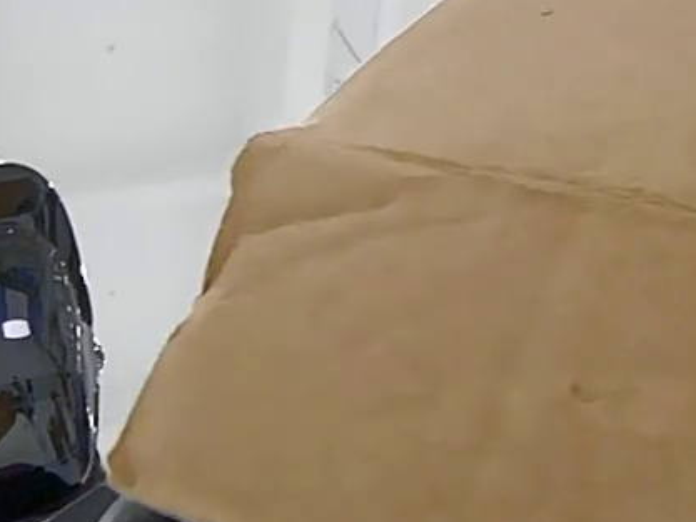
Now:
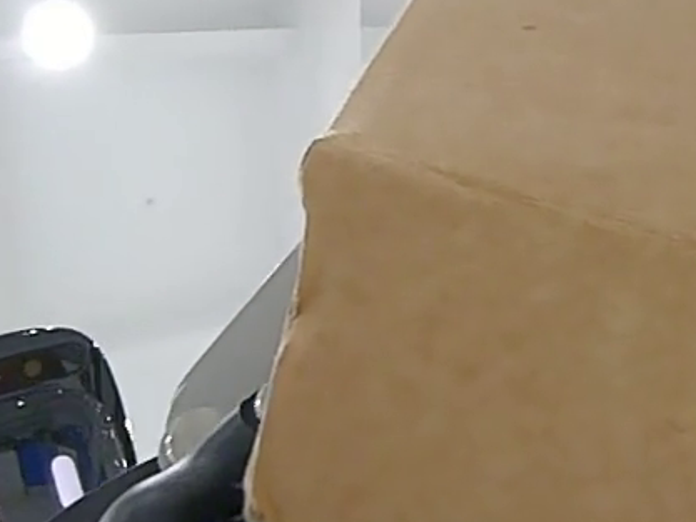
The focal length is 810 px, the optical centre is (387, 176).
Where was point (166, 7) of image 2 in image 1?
out of view
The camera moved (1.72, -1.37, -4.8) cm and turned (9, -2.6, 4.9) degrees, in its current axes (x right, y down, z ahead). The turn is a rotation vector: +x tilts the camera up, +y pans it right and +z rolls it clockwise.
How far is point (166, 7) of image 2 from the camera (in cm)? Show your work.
In image 1: out of view, so can't triangulate
Estimated depth: about 374.7 cm
